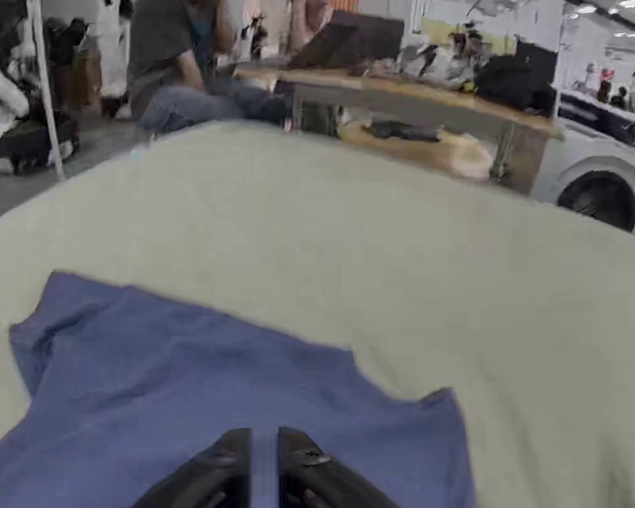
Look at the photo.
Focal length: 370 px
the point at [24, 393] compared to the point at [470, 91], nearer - the point at [24, 393]
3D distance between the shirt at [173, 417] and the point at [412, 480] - 200 millimeters
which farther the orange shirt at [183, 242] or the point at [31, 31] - no orange shirt in this image
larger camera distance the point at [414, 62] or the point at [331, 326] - the point at [414, 62]
